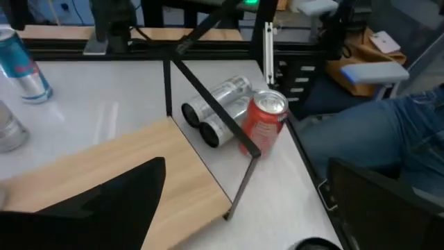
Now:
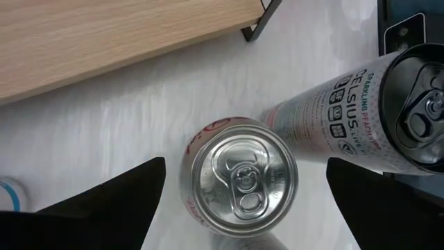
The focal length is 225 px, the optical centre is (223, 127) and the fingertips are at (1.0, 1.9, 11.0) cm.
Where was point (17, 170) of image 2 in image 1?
out of view
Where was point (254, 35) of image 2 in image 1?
[230, 215]
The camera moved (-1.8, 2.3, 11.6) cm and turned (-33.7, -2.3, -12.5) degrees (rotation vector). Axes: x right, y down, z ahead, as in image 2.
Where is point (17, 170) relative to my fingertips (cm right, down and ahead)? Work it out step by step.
Match in image 1: out of view, so can't triangulate
Estimated depth ≈ 19.7 cm
Right of the camera ≈ -18.3 cm
Down from the camera ≈ 3.8 cm
From the fingertips = (right, down, depth) - fingertips = (-18.3, 3.8, 19.7) - (1.0, 1.9, 11.0) = (-19.3, 1.9, 8.7) cm
Between the fingers? no
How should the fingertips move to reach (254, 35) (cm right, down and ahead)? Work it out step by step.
Match in image 1: (230, 215)
Lens distortion: small
Corrected for the turn = (230, 215) rotated by (33.7, 2.3, 12.5) degrees = (235, 79)
Shift in y = 79 - 35 = 44 px
Pixels from centre = 79 - 127 = -48 px
Depth = (focal length × move down - pixels from centre × move ahead) / shift = (225 × 2.3 - (-48) × 11.6) / 44 = (517.5 - (-556.8)) / 44 = 1074.3 / 44 = 24.4 cm
Right of the camera = (x - centre x) × depth / focal length = (254 - 223) × 24.4 / 225 = 3.4 cm
Down from the camera = (y - centre y) × depth / focal length = (35 - 127) × 24.4 / 225 = -10.0 cm
From the fingertips = (right, down, depth) - fingertips = (3.4, -10.0, 24.4) - (1.0, 1.9, 11.0) = (2.4, -11.9, 13.4) cm
Between the fingers? no
